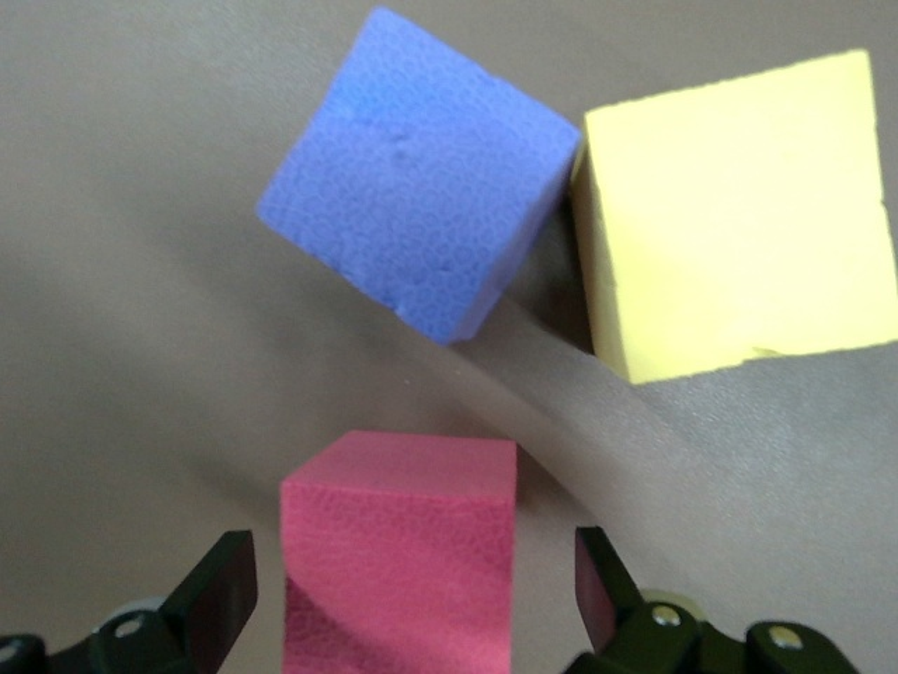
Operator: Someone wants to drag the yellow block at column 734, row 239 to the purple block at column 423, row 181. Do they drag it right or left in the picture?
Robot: left
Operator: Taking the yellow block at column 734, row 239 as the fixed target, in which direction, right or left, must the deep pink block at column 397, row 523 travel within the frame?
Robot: right
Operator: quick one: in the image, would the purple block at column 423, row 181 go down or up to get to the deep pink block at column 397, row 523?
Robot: down
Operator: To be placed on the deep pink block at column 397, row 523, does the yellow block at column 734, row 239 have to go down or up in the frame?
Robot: down
